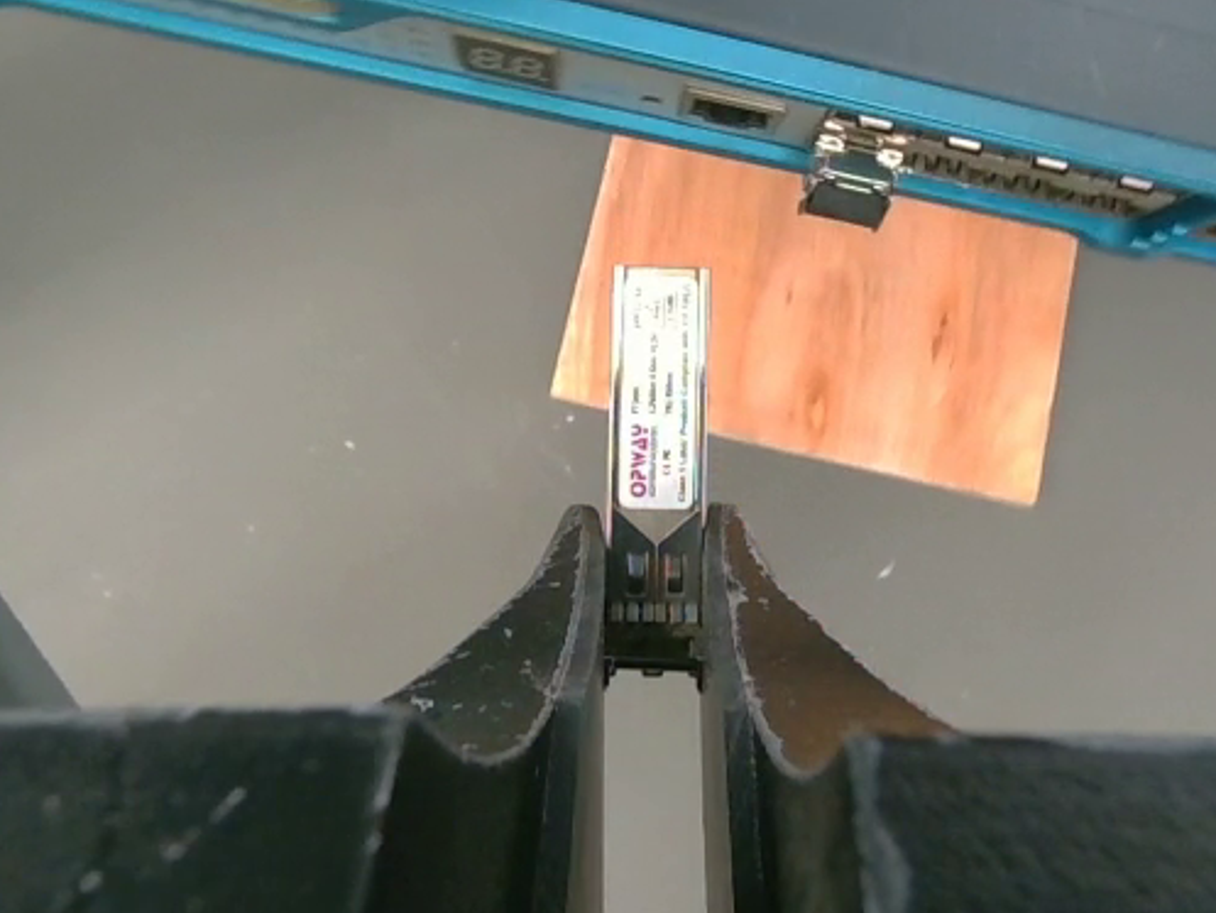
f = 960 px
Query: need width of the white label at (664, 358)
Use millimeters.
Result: About 11 millimeters.
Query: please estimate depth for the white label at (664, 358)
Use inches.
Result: About 5.1 inches.
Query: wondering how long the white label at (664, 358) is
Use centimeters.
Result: About 3.1 centimeters.
